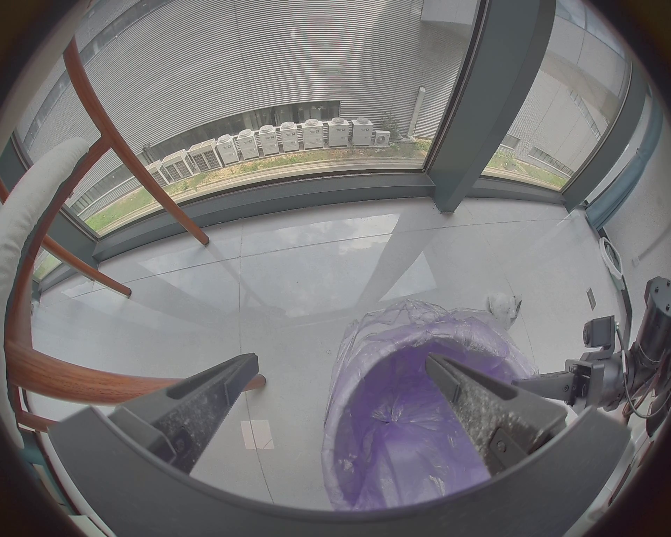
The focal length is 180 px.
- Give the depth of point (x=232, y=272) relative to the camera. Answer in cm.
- 44 cm
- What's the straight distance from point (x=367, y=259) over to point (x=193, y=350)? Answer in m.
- 0.49 m
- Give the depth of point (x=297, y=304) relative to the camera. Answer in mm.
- 409 mm
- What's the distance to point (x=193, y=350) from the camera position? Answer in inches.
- 14 in
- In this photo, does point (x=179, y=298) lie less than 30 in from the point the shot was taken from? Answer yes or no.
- yes
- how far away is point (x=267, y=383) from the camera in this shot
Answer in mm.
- 335 mm
